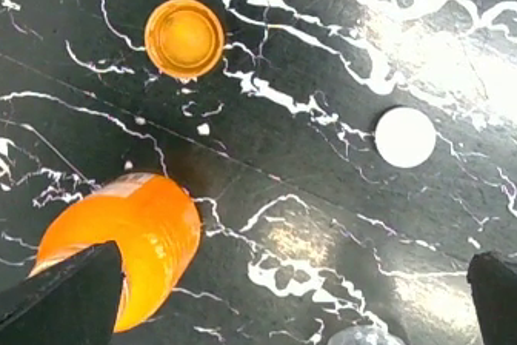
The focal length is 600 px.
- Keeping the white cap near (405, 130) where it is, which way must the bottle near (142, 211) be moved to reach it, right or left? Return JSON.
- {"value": "right"}
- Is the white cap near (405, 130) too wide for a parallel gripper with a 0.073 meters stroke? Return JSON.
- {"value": false}
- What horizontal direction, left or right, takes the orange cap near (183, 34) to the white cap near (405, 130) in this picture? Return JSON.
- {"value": "right"}
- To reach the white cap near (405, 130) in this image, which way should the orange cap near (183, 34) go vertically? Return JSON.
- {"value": "down"}
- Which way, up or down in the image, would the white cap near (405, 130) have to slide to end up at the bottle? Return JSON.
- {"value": "down"}
